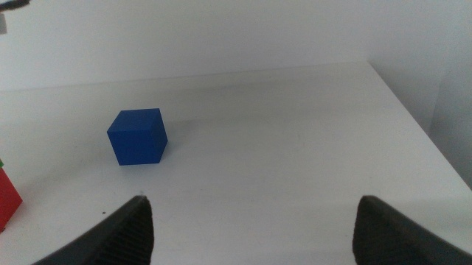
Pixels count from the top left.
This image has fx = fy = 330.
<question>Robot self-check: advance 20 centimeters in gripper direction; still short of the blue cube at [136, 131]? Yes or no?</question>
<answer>yes</answer>
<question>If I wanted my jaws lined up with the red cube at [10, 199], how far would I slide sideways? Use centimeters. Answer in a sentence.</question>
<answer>The side-to-side move that centers the gripper on the red cube at [10, 199] is 25.0 centimeters to the left.</answer>
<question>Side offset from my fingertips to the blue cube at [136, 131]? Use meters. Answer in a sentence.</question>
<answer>The left/right gap between the gripper fingers and the blue cube at [136, 131] measures 0.124 meters to the left.</answer>
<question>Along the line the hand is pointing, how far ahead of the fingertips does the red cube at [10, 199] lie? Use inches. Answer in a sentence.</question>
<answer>Moving straight along its axis, the tool tip reaches the level of the red cube at [10, 199] after 8.3 inches.</answer>
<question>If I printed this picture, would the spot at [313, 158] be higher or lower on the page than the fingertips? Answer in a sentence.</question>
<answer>In the picture, the spot at [313, 158] appears higher than the fingertips.</answer>
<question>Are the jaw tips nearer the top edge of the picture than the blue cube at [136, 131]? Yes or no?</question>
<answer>No.</answer>
